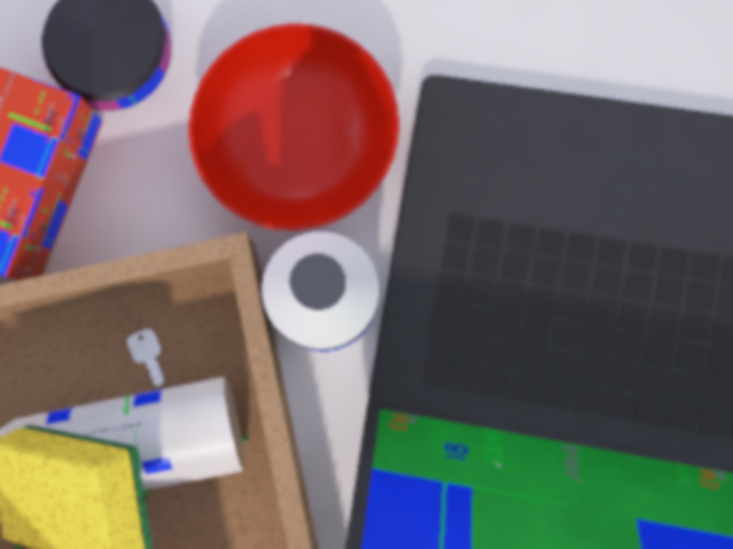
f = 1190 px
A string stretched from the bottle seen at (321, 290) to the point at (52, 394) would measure 25.3 cm.
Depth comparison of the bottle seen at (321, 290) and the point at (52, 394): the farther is the point at (52, 394).
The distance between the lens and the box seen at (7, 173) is 71.9 cm.
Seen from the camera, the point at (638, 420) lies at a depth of 77.3 cm.
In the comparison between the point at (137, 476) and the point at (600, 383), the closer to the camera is the point at (137, 476).
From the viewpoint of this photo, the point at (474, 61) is 80.7 cm away.
